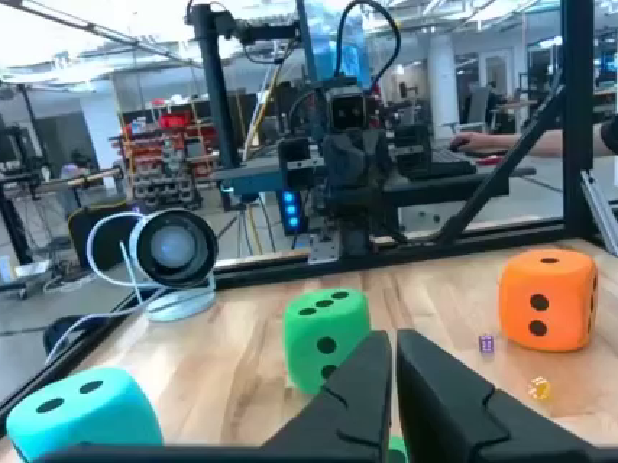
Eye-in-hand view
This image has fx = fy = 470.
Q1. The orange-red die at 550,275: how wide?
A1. About 8.5 cm

